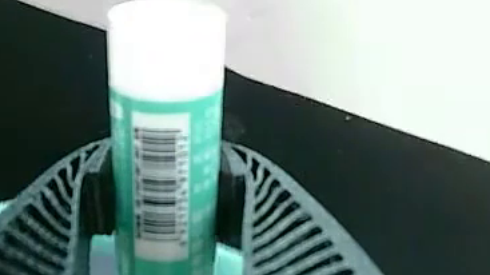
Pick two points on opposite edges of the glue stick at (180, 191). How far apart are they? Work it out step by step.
Actual size ≈ 2.0 cm
Edge pixels: (116, 191), (216, 191)
Size in pixels = 216 - 116 = 100 px
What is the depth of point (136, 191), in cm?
11.9
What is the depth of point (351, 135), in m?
0.487
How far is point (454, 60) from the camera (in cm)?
41.5
